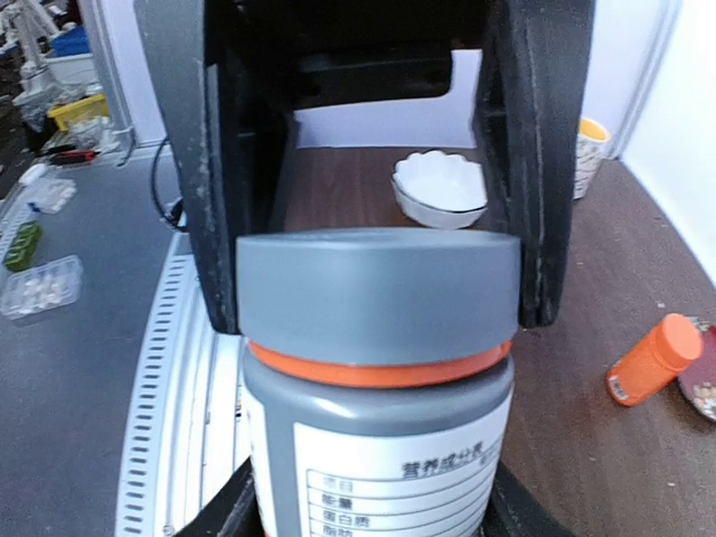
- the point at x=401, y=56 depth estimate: 98 millimetres.
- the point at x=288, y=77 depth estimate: 103 millimetres.
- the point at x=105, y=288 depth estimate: 396 millimetres.
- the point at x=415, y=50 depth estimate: 97 millimetres.
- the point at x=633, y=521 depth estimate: 242 millimetres.
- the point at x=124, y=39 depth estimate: 461 millimetres.
